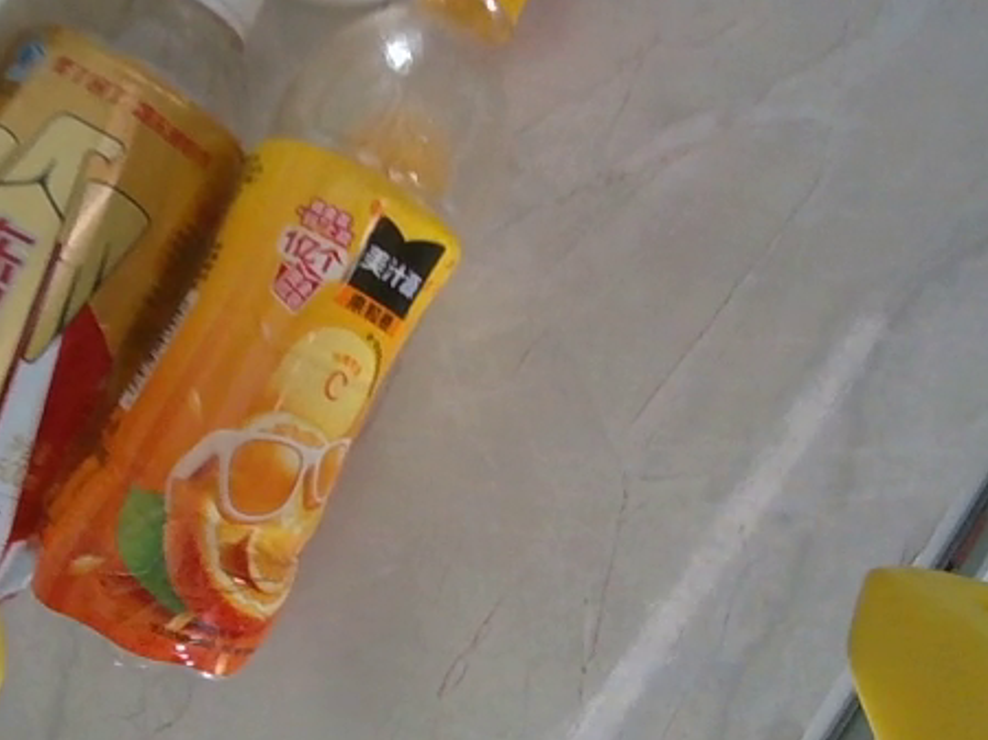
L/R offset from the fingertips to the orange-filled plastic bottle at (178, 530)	Left: 54 mm
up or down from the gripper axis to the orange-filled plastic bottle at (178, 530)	Down
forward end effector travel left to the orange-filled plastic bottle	83 mm
